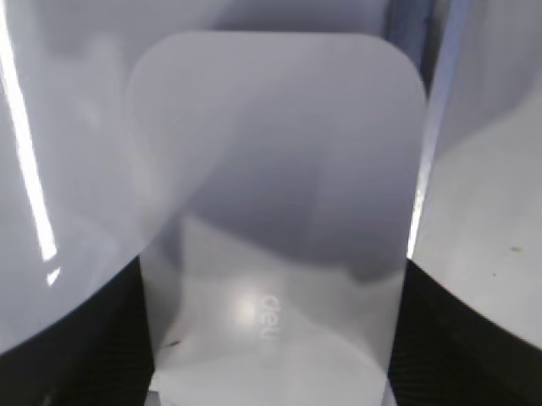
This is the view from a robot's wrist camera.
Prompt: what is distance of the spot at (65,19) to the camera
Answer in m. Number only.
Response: 0.111

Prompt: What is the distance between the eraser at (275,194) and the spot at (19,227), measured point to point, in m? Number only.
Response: 0.102

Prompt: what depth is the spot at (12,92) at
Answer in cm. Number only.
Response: 12.1

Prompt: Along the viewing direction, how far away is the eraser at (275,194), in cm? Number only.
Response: 9.2

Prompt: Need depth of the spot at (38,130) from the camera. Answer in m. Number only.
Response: 0.126

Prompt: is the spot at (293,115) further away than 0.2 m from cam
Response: No.

